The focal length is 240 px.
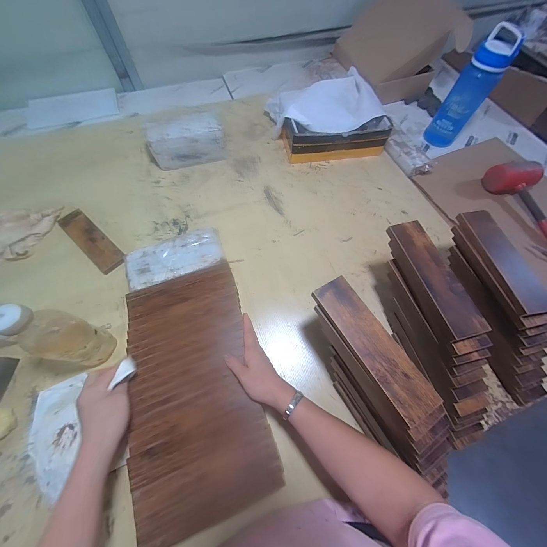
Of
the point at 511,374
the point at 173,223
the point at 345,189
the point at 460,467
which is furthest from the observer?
the point at 460,467

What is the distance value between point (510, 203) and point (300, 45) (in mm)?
1011

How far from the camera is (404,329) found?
0.472 m

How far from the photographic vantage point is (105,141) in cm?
75.3

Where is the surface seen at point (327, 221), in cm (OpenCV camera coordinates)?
(15.0, -14.4, 65.2)

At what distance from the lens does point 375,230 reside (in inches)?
25.37

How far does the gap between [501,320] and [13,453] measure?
2.927 feet

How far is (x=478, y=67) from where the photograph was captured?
2.198ft

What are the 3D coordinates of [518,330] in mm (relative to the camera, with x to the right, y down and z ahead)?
(420, 98, 405)

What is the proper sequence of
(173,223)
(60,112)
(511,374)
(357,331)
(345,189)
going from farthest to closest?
1. (60,112)
2. (345,189)
3. (173,223)
4. (511,374)
5. (357,331)

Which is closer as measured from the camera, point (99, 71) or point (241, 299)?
point (241, 299)

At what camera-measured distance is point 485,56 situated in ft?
2.147

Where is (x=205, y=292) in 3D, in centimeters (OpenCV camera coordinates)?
(-13.9, 3.9, 47.9)

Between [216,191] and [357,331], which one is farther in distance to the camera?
[216,191]

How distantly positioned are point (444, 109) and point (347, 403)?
0.945m

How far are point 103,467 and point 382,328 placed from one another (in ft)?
1.346

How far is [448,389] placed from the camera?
1.284ft

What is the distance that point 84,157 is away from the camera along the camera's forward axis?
71.2 centimetres

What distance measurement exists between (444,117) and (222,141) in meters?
0.729

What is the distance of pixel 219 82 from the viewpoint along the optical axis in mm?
967

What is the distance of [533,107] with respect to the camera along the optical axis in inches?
35.32

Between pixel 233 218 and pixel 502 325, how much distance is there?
2.022ft

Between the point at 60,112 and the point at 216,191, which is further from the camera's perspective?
the point at 60,112
